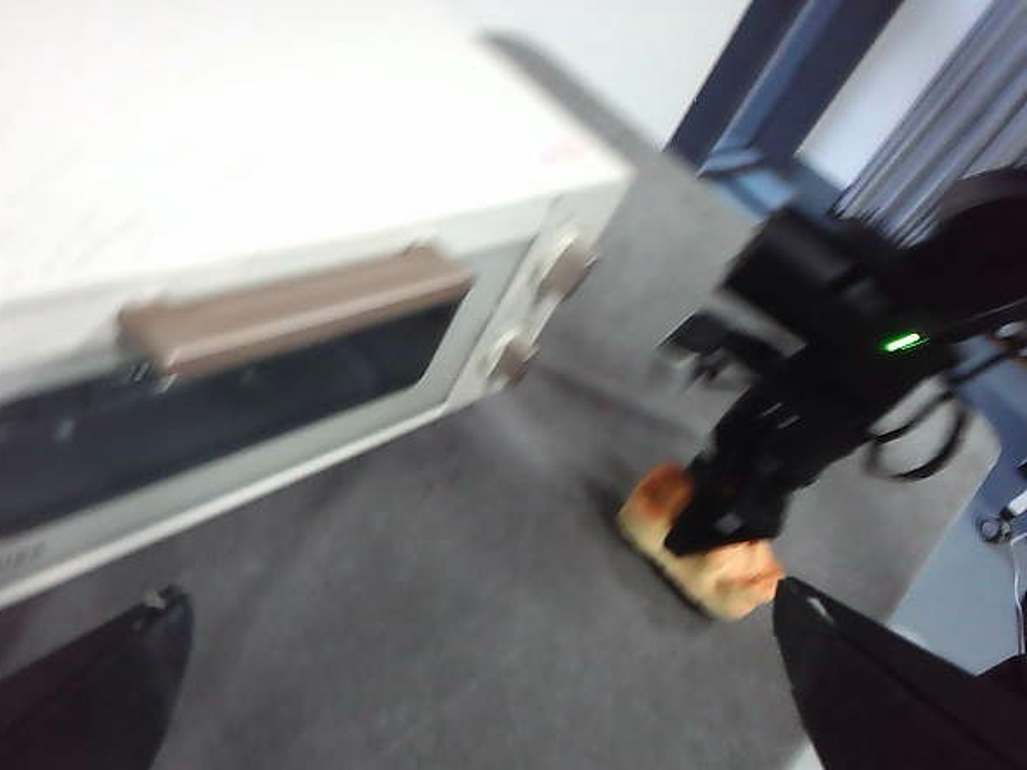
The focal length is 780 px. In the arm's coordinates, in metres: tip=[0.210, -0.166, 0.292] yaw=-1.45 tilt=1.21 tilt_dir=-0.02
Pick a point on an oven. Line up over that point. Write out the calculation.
Oven: pixel (250, 260)
Going straight down, the gripper lands: below the picture
Error right in the picture ≈ -0.062 m
Error up in the picture ≈ 0.156 m
Picture right, in the arm's axes = (cos(yaw), sin(yaw)) = (cos(-1.45), sin(-1.45)) = (0.121, -0.993)
Picture up, in the arm's axes = (-sin(yaw), cos(yaw)) = (0.993, 0.121)
Move = error right × picture right + error up × picture up = -0.062 × (0.121, -0.993) + 0.156 × (0.993, 0.121) = (0.147, 0.080) m
Goal = tip + move = (0.210, -0.166) + (0.147, 0.080) = (0.357, -0.086) m
Length of the move = √(0.147² + 0.080²) = 0.167 m
Lined up before moving (within 0.02 m)? 0.167 ≥ 0.02, so no
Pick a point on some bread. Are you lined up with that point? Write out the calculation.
Bread: pixel (721, 582)
Going straight down, the gripper lands: below the picture
Error right in the picture ≈ 0.236 m
Error up in the picture ≈ 0.216 m
Picture right, in the arm's axes = (cos(yaw), sin(yaw)) = (cos(-1.45), sin(-1.45)) = (0.121, -0.993)
Picture up, in the arm's axes = (-sin(yaw), cos(yaw)) = (0.993, 0.121)
Move = error right × picture right + error up × picture up = 0.236 × (0.121, -0.993) + 0.216 × (0.993, 0.121) = (0.243, -0.208) m
Goal = tip + move = (0.210, -0.166) + (0.243, -0.208) = (0.453, -0.374) m
Length of the move = √(0.243² + (-0.208)²) = 0.320 m
Lined up (within 0.02 m)? 0.320 ≥ 0.02, so no
